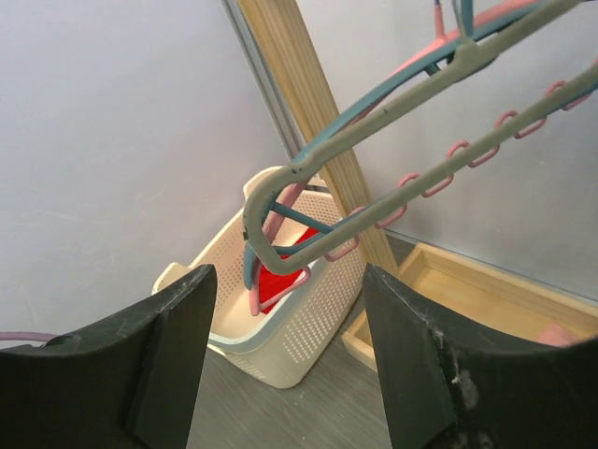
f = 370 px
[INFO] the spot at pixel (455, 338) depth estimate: 0.075 m.
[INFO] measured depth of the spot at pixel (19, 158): 0.514 m.
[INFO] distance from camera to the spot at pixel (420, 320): 0.088 m.
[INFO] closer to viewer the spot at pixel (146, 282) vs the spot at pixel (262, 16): The spot at pixel (262, 16).
